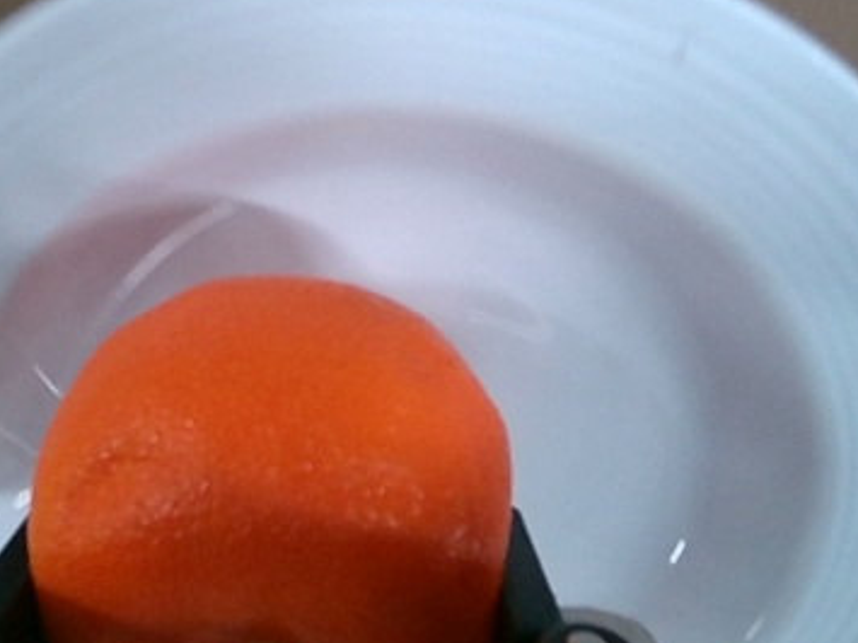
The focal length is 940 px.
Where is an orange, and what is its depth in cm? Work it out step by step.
Location: (269, 506)
Edges: (35, 490), (503, 562)
Span in pixels = sqrt((503 - 35)^2 + (562 - 490)^2) = 474 px
Real span ≈ 6.3 cm
Depth = focal length * real span / span in pixels = 940 * 6.3 / 474 = 12.5 cm
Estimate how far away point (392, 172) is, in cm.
16.7
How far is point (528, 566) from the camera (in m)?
0.134
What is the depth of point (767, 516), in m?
0.184
